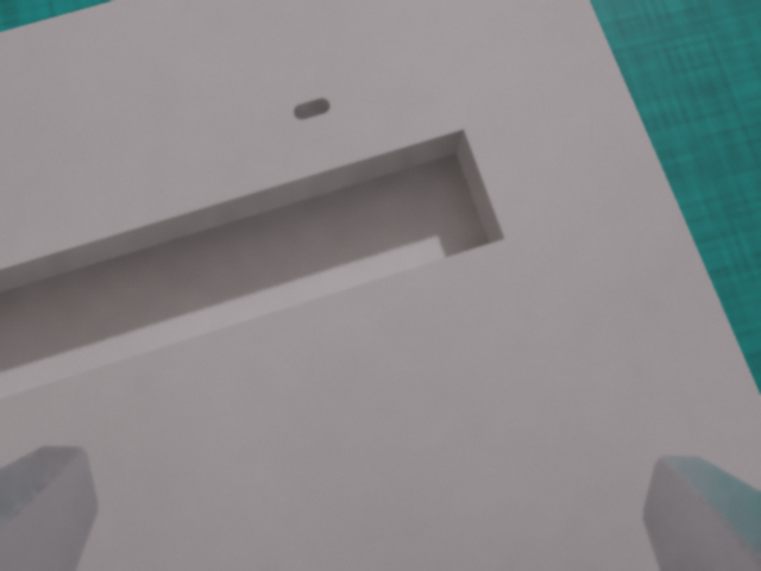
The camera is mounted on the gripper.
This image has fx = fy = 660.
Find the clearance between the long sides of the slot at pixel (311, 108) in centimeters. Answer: 0.4 cm
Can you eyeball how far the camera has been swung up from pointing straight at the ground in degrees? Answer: 12 degrees
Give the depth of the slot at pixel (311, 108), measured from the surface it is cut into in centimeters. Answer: 0.4 cm
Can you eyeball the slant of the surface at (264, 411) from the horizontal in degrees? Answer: 0 degrees
